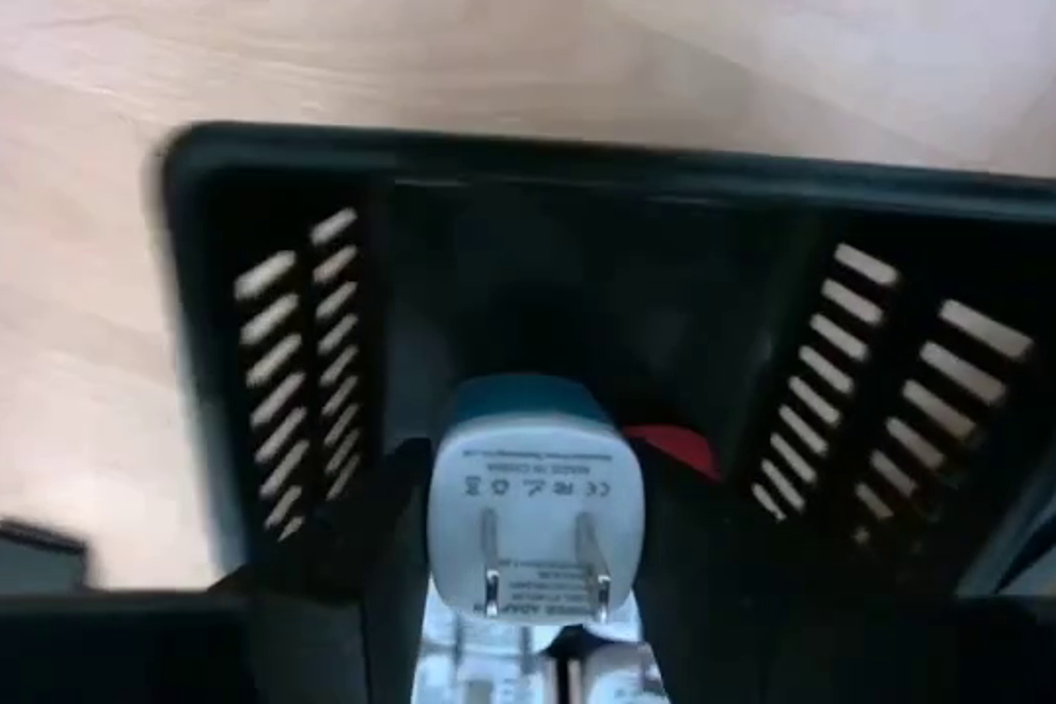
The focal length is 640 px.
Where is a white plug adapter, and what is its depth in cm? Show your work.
Position in the image: (527, 497)
Endpoints: (530, 625), (544, 377)
Apparent span = sqrt((544 - 530)**2 + (625 - 377)**2) = 248 px
Real span ~ 3.7 cm
Depth = focal length * real span / apparent span = 640 * 3.7 / 248 = 9.5 cm
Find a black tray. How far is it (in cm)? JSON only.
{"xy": [304, 196], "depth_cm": 9.8}
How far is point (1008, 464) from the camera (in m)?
0.086
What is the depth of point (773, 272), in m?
0.125
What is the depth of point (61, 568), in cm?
17.8
